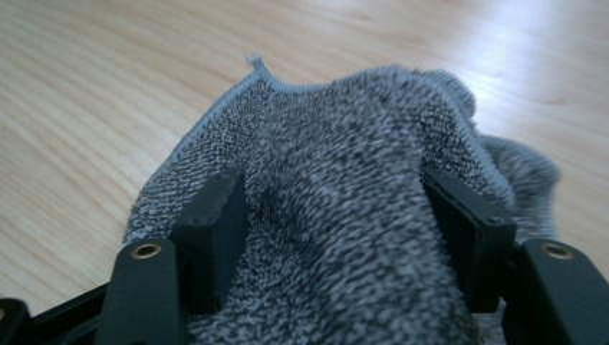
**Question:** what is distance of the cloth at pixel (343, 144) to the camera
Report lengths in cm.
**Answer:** 9.2 cm

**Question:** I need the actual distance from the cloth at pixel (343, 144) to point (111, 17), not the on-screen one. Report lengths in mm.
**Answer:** 162 mm

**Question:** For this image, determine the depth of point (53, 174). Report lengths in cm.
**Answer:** 11.8 cm

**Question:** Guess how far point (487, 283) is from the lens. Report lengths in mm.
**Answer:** 70 mm

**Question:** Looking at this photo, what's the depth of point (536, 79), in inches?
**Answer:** 7.0 in

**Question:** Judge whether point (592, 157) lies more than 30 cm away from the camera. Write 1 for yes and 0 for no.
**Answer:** 0

